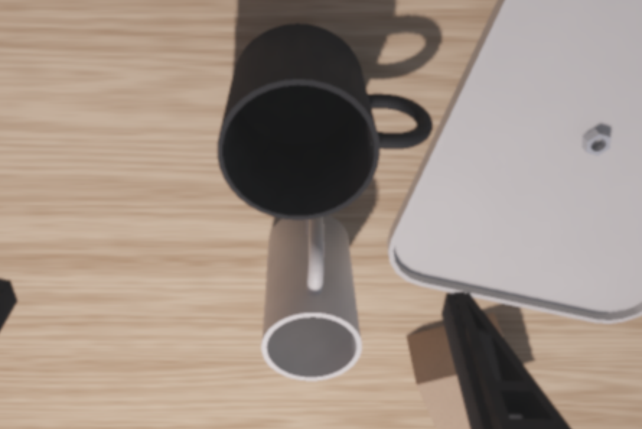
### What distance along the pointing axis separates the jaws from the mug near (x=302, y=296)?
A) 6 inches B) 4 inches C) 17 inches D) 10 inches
A

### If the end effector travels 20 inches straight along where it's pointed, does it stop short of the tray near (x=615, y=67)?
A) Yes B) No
B

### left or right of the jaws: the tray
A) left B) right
B

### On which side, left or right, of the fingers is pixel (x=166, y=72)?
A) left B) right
A

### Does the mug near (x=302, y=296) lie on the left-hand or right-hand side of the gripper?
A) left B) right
B

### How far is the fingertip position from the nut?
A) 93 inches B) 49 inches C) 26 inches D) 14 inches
D

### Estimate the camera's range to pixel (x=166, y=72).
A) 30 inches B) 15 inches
B

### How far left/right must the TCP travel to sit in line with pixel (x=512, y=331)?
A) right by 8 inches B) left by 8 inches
A

